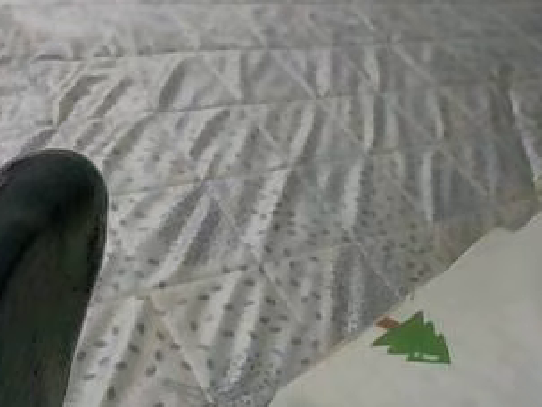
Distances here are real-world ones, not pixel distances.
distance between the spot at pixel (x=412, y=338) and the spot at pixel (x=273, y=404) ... 9.4 centimeters
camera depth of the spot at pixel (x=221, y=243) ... 59.4 centimeters
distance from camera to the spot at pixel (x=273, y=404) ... 45.0 centimeters
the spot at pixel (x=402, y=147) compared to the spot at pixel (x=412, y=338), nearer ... the spot at pixel (x=412, y=338)
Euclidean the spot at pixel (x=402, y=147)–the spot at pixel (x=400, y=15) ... 31.4 centimeters
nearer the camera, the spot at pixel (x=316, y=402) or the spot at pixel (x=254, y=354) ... the spot at pixel (x=316, y=402)
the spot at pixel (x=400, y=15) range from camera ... 100.1 centimeters
